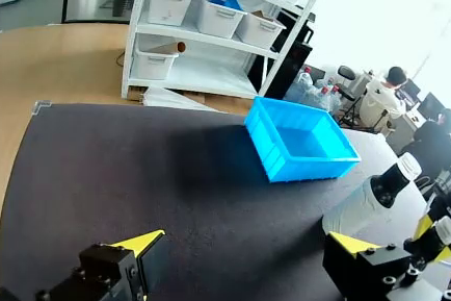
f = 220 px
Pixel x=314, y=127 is 2.4 centimeters above the tabletop.
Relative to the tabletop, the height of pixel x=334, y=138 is 5.3 centimeters.
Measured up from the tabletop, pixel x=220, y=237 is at 0.0 centimeters.
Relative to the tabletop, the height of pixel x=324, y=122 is 5.5 centimeters.
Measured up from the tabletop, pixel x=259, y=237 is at 0.0 centimeters.
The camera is 27.6 centimeters above the tabletop.
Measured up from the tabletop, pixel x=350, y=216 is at 6.4 centimeters.
